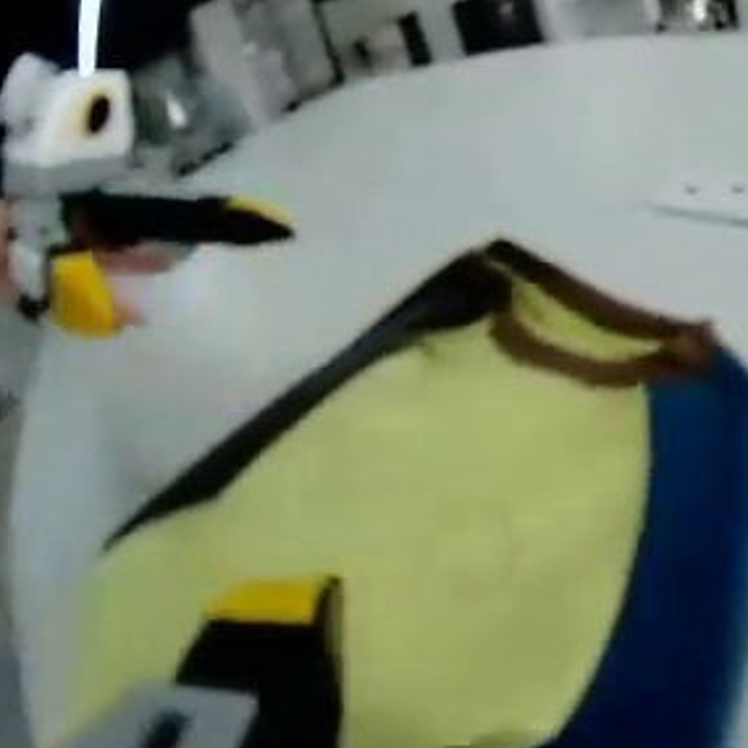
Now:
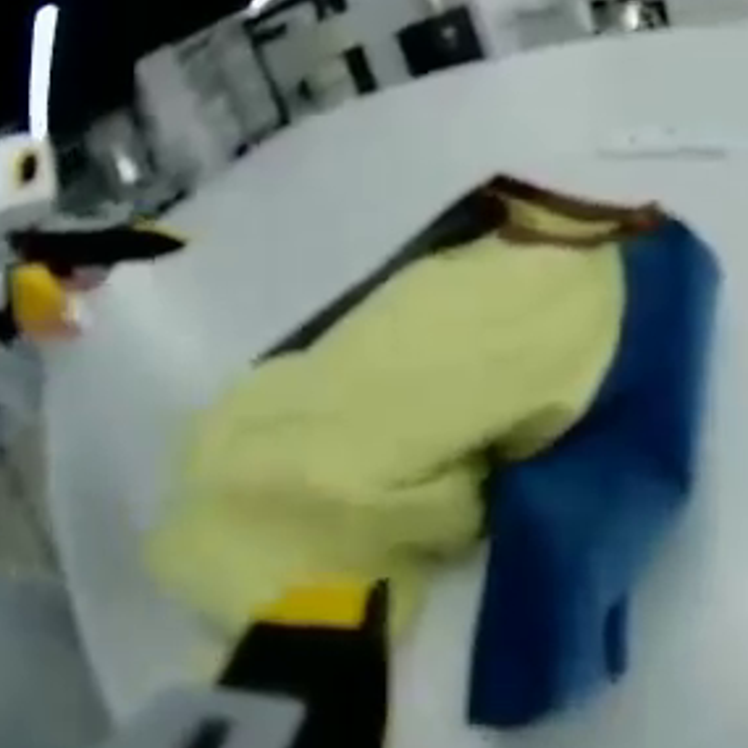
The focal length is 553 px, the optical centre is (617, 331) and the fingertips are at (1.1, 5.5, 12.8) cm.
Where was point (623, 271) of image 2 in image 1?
[650, 430]
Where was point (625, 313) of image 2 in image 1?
[652, 494]
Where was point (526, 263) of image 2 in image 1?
[524, 392]
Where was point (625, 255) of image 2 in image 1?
[655, 405]
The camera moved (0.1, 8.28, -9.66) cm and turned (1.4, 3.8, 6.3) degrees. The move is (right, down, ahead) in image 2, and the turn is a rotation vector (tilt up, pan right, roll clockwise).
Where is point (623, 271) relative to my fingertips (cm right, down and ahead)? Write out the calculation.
Same point in image 1: (650, 430)
Lens distortion: small
Without the rotation = (650, 430) rotated by (-1.4, -3.8, -6.3) degrees = (625, 442)
Shift in y = 442 - 271 = 171 px
Pixels from centre = 442 - 331 = 111 px
Depth = (focal length × move down - pixels from centre × move ahead) / shift = (553 × 8.28 - 111 × (-9.66)) / 171 = (4578.84 - (-1072.26)) / 171 = 5651.1 / 171 = 33.0 cm
Right of the camera = (x - centre x) × depth / focal length = (623 - 617) × 33.0 / 553 = 0.4 cm
Down from the camera = (y - centre y) × depth / focal length = (271 - 331) × 33.0 / 553 = -3.6 cm
Offset = (right, down, depth) - fingertips = (0.4, -3.6, 33.0) - (1.1, 5.5, 12.8) = (-0.7, -9.1, 20.2) cm
Is that point where the fingertips would close? no
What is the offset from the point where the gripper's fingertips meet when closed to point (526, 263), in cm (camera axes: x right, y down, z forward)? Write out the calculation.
Same point in image 1: (524, 392)
Lens distortion: small
Without the rotation = (524, 392) rotated by (-1.4, -3.8, -6.3) degrees = (494, 419)
Shift in y = 419 - 263 = 156 px
Pixels from centre = 419 - 331 = 88 px
Depth = (focal length × move down - pixels from centre × move ahead) / shift = (553 × 8.28 - 88 × (-9.66)) / 156 = (4578.84 - (-850.08)) / 156 = 5428.92 / 156 = 34.8 cm
Right of the camera = (x - centre x) × depth / focal length = (526 - 617) × 34.8 / 553 = -5.7 cm
Down from the camera = (y - centre y) × depth / focal length = (263 - 331) × 34.8 / 553 = -4.3 cm
Offset = (right, down, depth) - fingertips = (-5.7, -4.3, 34.8) - (1.1, 5.5, 12.8) = (-6.8, -9.8, 22.0) cm
Is that point where the fingertips would close? no
